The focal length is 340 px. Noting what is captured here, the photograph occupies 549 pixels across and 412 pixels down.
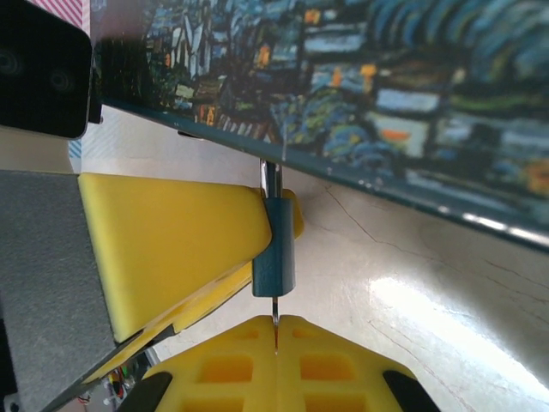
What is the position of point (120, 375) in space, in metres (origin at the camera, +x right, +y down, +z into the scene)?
(-0.179, 0.201, 0.399)

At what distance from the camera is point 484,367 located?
0.097 meters

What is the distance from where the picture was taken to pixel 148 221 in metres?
0.068

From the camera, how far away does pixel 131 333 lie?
0.063m

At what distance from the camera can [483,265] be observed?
96 mm

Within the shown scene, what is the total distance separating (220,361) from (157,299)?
0.020 meters

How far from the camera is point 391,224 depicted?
118 millimetres

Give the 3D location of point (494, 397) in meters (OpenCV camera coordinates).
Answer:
(0.064, 0.054, 0.095)

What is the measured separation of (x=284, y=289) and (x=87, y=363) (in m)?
0.044

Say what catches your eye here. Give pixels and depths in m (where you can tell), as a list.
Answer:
- padlock [274, 257]: 0.081 m
- key [274, 310]

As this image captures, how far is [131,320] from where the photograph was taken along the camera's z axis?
0.207 ft

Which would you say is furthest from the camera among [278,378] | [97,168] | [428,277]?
[97,168]

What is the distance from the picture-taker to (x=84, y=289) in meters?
0.065

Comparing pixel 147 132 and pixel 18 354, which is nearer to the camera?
pixel 18 354

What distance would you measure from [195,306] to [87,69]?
0.333ft

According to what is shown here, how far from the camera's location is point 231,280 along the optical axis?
0.348 feet

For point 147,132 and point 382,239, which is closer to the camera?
point 382,239
